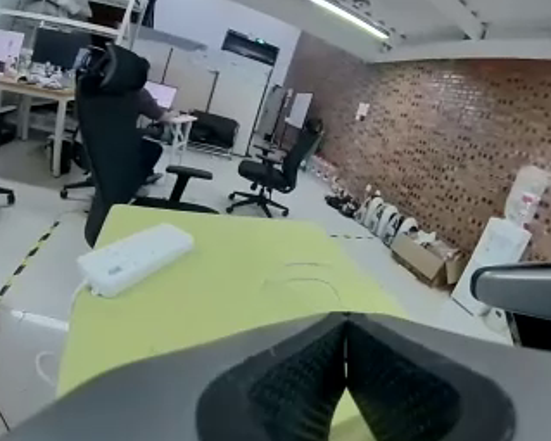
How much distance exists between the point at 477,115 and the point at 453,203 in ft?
3.29

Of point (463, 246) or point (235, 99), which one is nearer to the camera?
point (463, 246)

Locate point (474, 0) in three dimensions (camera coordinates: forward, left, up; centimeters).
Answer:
(159.3, -192.2, 226.4)

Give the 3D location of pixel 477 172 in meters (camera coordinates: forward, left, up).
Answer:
(2.046, -1.979, 0.448)

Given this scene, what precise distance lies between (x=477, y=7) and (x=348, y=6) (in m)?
1.88

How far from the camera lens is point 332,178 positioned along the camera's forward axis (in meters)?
4.45

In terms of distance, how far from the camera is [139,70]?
0.97 meters

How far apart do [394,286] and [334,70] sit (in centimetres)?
502.9

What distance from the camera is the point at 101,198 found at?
0.90 m

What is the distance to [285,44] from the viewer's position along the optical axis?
21.122ft

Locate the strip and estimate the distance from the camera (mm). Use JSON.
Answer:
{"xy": [139, 258], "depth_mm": 458}

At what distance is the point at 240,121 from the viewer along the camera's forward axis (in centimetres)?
462.8

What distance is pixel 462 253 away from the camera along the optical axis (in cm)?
208.8

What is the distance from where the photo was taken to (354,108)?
13.795ft

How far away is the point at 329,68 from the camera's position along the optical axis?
540.2 centimetres

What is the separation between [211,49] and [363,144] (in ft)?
10.23

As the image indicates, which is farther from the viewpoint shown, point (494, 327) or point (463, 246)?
point (463, 246)

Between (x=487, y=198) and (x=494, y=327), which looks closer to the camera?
(x=494, y=327)
